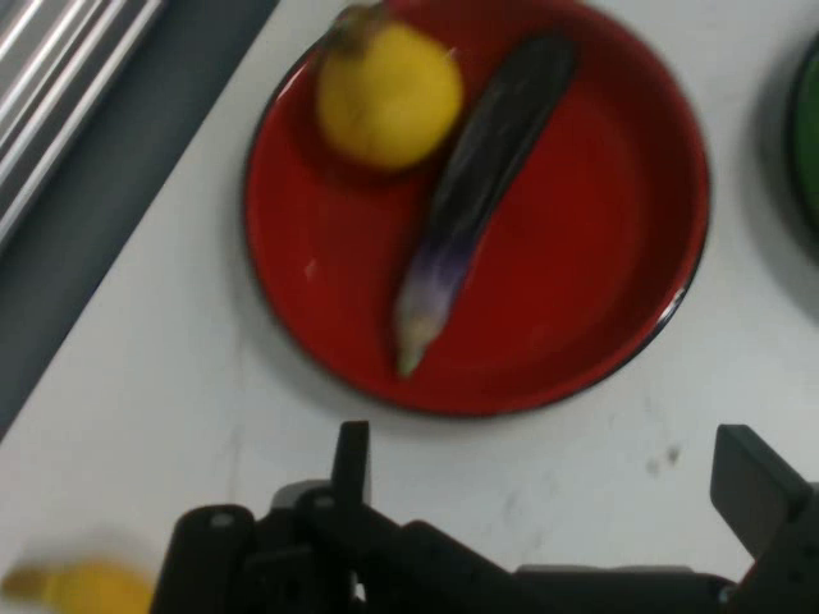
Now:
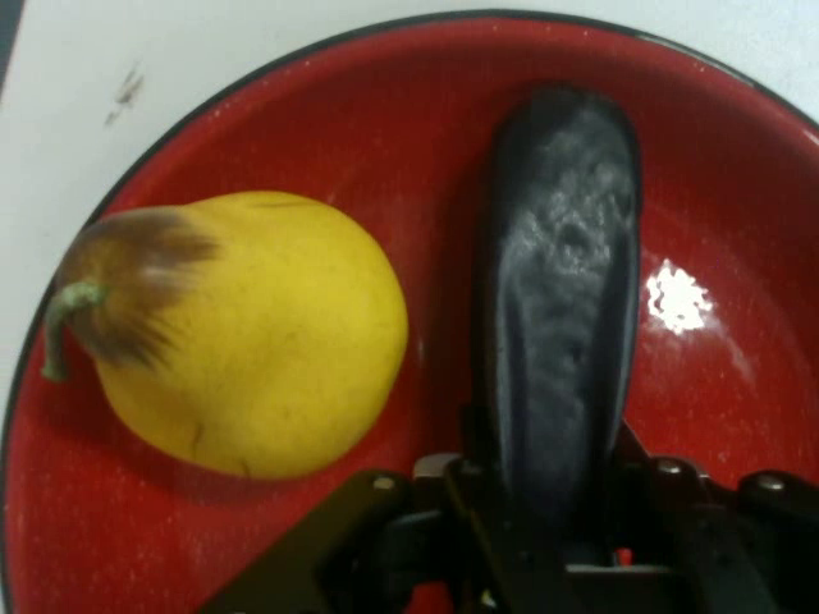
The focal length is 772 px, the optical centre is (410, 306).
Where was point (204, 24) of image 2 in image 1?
out of view
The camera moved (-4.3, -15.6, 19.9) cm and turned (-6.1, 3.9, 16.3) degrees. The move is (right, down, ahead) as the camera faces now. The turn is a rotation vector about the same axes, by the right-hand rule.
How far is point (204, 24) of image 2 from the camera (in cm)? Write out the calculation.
Match in image 1: out of view, so can't triangulate
Depth by eye ≈ 24.7 cm
